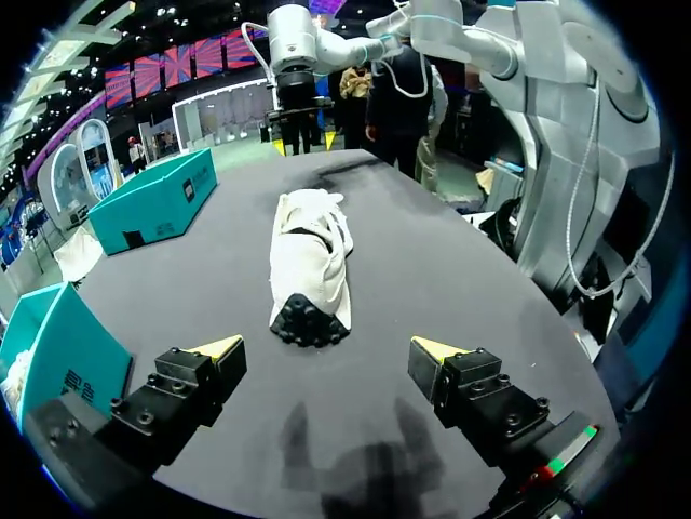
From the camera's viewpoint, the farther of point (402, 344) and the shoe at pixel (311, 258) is point (402, 344).
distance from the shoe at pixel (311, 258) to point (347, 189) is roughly 431 millimeters
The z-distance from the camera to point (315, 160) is 839 millimeters.
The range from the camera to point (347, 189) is 578 millimeters.
